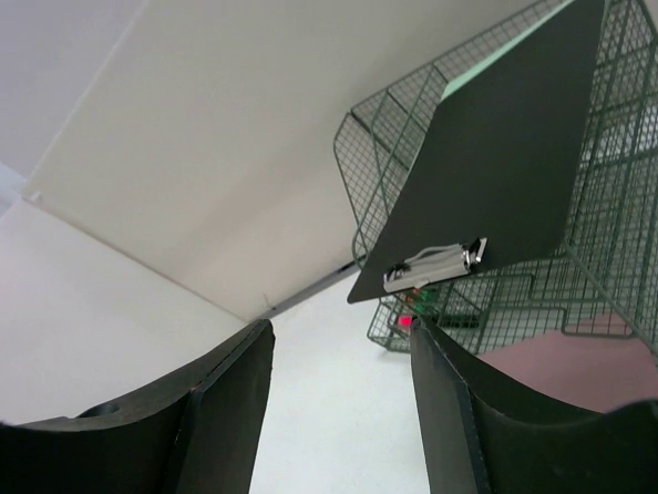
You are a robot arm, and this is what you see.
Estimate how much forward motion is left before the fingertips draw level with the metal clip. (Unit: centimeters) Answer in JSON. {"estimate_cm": 12.6}
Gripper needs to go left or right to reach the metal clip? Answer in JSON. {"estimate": "right"}
